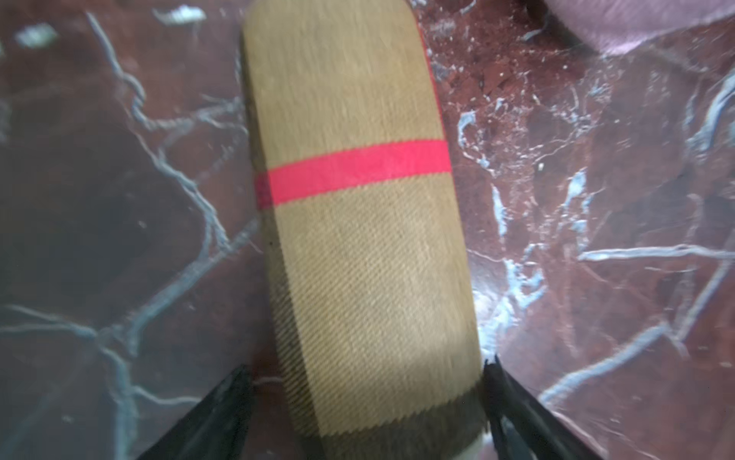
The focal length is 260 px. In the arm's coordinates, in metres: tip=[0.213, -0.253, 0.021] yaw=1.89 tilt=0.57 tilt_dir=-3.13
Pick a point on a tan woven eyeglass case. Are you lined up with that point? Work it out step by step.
Tan woven eyeglass case: at (368, 273)
Spot straight below the gripper: (361, 360)
Error right in the picture ≈ -0.005 m, after correcting for the viewing angle (in raw pixels, the point is right of the landing spot)
Error up in the picture ≈ 0.036 m
Picture right, in the arm's axes = (cos(yaw), sin(yaw)) = (cos(1.89), sin(1.89)) = (-0.314, 0.949)
Picture up, in the arm's axes = (-sin(yaw), cos(yaw)) = (-0.949, -0.314)
Move = error right * picture right + error up * picture up = -0.005 * (-0.314, 0.949) + 0.036 * (-0.949, -0.314) = (-0.033, -0.016) m
Goal = tip + move = (0.213, -0.253) + (-0.033, -0.016) = (0.180, -0.269) m
Length of the move = sqrt((-0.033)^2 + (-0.016)^2) = 0.037 m
Lined up (within 0.02 m)? 0.037 >= 0.02, so no
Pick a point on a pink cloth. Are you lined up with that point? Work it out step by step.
Pink cloth: at (613, 24)
Spot straight below the gripper: (361, 360)
Error right in the picture ≈ 0.101 m
Error up in the picture ≈ 0.129 m
Picture right, in the arm's axes = (cos(yaw), sin(yaw)) = (cos(1.89), sin(1.89)) = (-0.314, 0.949)
Picture up, in the arm's axes = (-sin(yaw), cos(yaw)) = (-0.949, -0.314)
Move = error right * picture right + error up * picture up = 0.101 * (-0.314, 0.949) + 0.129 * (-0.949, -0.314) = (-0.154, 0.055) m
Goal = tip + move = (0.213, -0.253) + (-0.154, 0.055) = (0.059, -0.198) m
Length of the move = sqrt((-0.154)^2 + 0.055^2) = 0.164 m
Lined up (within 0.02 m)? 0.164 >= 0.02, so no
